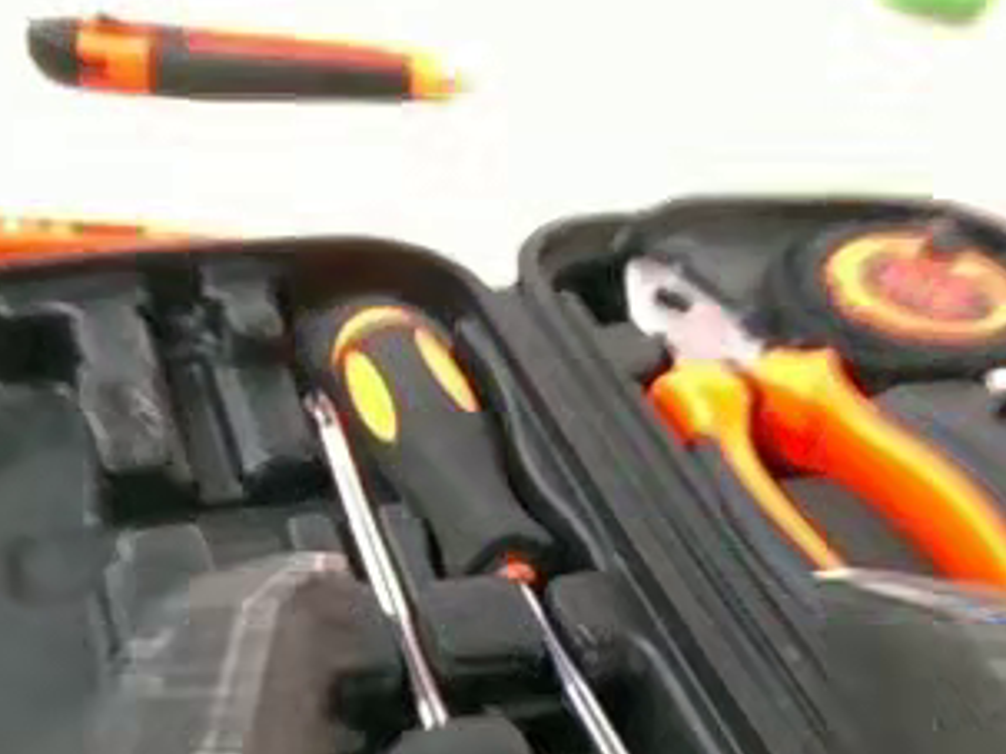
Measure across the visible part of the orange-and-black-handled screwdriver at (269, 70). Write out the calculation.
Real span: about 14.6 cm
Opposite edges: (26, 46), (459, 90)
Apparent span = sqrt((459 - 26)^2 + (90 - 46)^2) = 435 px
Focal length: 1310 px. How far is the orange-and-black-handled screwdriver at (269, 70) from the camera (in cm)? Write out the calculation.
Depth = focal length * real span / apparent span = 1310 * 14.6 / 435 = 44.0 cm
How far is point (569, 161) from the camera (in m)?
0.435
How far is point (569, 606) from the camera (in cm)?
22.4
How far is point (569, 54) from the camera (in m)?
0.519
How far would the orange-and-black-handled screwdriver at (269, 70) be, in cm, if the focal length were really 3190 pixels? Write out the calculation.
Depth = focal length * real span / apparent span = 3190 * 14.6 / 435 = 107.1 cm
